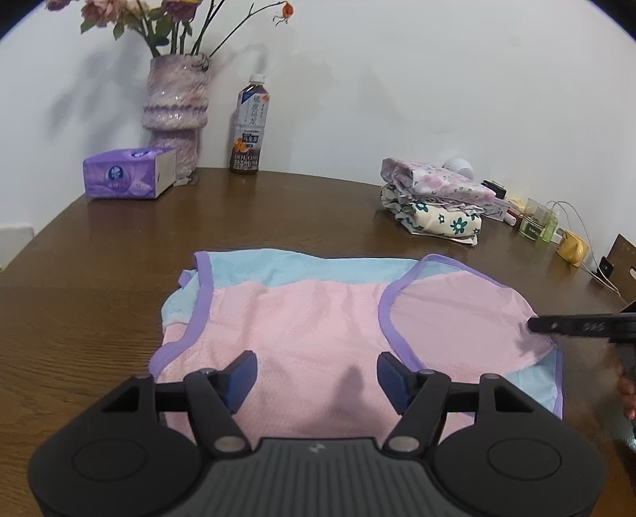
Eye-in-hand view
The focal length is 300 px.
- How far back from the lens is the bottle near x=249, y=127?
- 0.499 metres
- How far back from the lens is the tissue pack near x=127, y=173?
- 0.341 metres
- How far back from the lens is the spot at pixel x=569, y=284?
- 0.474 metres
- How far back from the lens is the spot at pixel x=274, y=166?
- 0.623 metres
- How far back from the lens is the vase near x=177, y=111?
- 0.409 metres
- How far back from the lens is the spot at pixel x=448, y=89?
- 0.566 metres
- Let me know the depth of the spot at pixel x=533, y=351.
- 0.252 metres
